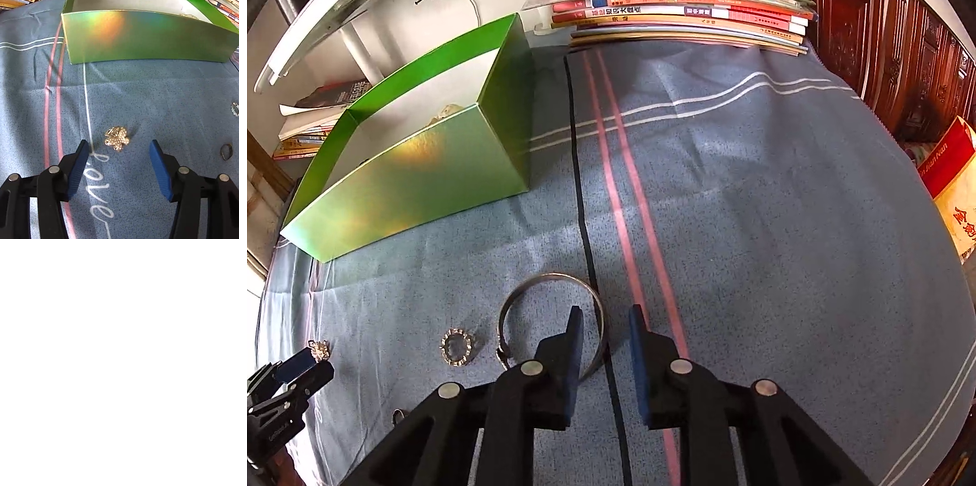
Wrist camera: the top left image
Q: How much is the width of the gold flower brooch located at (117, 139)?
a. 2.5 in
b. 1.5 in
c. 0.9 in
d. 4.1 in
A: c
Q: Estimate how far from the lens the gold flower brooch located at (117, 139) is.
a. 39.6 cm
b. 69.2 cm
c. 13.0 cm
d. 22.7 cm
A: c
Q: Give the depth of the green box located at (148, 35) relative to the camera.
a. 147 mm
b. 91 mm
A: a
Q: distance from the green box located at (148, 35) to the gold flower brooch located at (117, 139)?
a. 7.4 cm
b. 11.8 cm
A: b
